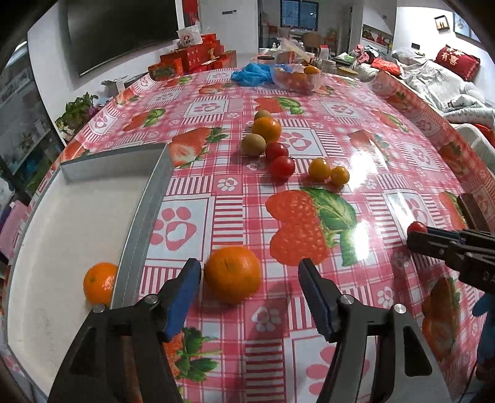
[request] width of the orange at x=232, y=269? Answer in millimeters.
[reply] 33 millimetres
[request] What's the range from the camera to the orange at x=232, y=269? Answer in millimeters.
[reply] 100 millimetres
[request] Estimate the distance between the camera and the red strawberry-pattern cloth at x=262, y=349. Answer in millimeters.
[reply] 103 millimetres
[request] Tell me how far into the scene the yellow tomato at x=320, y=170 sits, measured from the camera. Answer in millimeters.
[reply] 174 millimetres
